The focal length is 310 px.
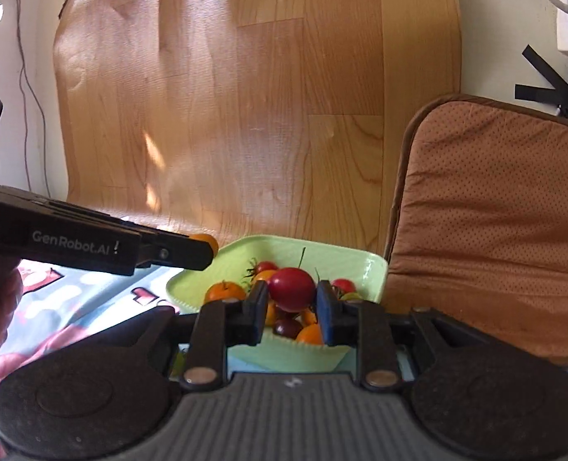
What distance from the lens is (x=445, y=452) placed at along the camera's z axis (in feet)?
0.116

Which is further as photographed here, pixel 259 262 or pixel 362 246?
pixel 362 246

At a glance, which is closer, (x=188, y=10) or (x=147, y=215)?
(x=188, y=10)

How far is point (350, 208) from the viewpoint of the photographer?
1.271 feet

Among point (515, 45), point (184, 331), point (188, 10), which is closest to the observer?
point (184, 331)

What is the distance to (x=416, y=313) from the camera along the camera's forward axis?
85 millimetres

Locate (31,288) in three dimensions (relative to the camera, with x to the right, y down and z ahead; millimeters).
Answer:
(-340, 83, 304)

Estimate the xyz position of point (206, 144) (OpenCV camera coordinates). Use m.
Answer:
(-0.110, -0.121, 0.414)

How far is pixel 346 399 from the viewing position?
0.169 feet

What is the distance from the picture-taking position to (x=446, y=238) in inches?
13.01

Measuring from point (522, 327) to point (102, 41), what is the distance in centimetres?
75.1

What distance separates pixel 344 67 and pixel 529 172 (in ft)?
0.806

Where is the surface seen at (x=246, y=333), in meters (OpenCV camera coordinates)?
(-0.012, 0.033, 0.095)

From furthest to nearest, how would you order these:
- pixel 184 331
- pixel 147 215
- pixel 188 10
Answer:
1. pixel 147 215
2. pixel 188 10
3. pixel 184 331

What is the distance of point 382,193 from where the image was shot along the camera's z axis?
0.364m

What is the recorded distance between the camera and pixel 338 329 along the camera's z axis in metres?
0.095

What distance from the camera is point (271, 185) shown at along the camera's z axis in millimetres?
413

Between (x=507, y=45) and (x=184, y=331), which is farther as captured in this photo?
(x=507, y=45)

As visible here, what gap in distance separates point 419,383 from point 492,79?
1.185 feet

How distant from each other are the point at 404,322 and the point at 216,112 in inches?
14.81

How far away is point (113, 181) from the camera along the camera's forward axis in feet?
1.747

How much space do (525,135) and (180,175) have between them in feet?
1.573

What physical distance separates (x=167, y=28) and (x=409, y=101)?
1.180 feet
